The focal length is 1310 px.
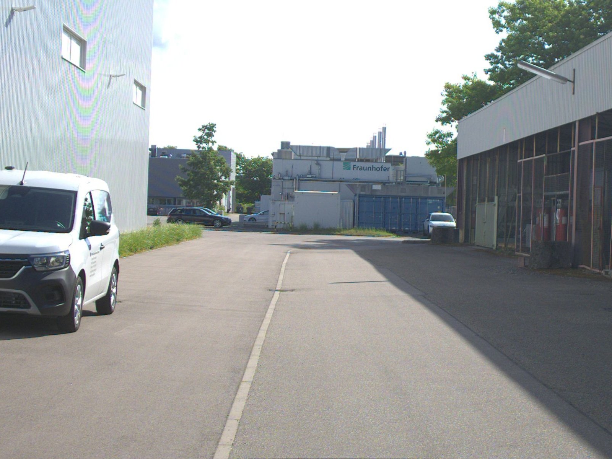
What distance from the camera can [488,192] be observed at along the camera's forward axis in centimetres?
6048

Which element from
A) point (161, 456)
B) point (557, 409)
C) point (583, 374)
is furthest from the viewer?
point (583, 374)

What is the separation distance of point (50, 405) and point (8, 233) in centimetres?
501

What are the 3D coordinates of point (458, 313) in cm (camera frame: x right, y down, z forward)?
(222, 121, 1898)

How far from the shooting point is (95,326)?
15.7m

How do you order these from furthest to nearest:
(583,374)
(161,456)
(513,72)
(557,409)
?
(513,72) > (583,374) > (557,409) > (161,456)

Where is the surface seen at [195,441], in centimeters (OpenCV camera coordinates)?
(-72, 138, 857)

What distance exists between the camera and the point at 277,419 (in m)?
9.61

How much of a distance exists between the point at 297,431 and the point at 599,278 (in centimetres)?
2078

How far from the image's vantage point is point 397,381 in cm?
1163

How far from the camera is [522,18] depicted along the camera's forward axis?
2729 inches

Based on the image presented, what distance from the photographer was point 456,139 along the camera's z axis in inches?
2776

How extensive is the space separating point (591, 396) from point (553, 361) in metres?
2.50

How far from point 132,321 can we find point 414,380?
19.0 ft

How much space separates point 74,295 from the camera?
1422 centimetres

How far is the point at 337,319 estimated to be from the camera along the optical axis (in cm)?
1824

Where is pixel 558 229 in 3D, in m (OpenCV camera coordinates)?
(7.94, -0.01, 41.07)

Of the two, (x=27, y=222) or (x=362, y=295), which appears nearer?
(x=27, y=222)

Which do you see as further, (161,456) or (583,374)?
(583,374)

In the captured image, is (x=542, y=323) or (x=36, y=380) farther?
(x=542, y=323)

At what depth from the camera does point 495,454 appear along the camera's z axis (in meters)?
8.12

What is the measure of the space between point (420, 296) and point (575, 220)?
17749mm

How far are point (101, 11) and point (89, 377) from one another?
109 ft
